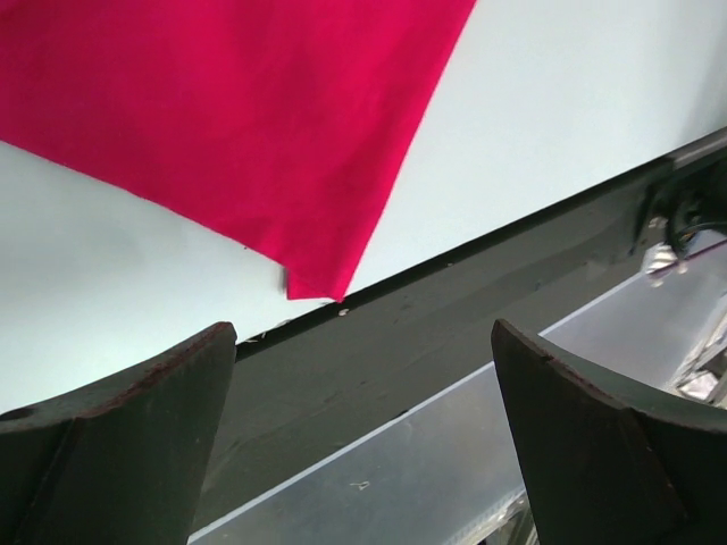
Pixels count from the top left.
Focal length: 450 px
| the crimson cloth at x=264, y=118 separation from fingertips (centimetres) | 8.5 |
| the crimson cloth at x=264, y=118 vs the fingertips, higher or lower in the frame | higher |
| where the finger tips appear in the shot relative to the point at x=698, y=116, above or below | below |
